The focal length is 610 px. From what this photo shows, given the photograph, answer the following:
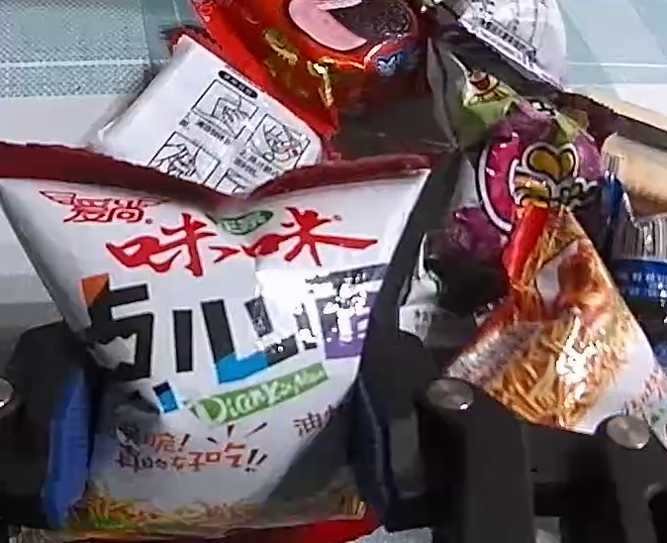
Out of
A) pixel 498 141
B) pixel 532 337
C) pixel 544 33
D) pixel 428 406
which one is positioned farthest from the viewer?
pixel 544 33

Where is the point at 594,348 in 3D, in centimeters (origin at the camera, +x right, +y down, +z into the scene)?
(6.4, 2.1, 14.1)

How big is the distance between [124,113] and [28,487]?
12.4 centimetres

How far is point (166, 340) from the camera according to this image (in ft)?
0.29

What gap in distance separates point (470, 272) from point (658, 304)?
66 mm

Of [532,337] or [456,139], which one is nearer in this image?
[532,337]

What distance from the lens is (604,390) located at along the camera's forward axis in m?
0.14

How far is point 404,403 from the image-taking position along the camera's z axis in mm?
88

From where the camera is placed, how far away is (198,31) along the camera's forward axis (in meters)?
0.19

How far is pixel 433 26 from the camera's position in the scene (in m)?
0.18

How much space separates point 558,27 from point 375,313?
5.83 inches

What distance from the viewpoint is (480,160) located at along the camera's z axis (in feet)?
0.53

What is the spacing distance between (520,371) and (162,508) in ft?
0.28

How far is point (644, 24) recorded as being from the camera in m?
0.32

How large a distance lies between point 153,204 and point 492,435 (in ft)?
0.20

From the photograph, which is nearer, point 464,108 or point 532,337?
point 532,337

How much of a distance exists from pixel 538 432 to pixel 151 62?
16.0 centimetres

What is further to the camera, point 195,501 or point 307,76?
point 307,76

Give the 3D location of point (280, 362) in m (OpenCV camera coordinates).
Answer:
(-0.008, 0.014, 0.092)

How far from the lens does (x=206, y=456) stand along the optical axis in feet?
0.29

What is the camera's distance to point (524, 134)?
0.17 metres

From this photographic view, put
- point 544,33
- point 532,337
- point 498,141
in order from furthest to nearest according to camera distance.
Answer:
point 544,33, point 498,141, point 532,337

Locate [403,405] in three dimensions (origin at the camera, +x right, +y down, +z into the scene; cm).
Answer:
(1.0, 2.0, 8.7)
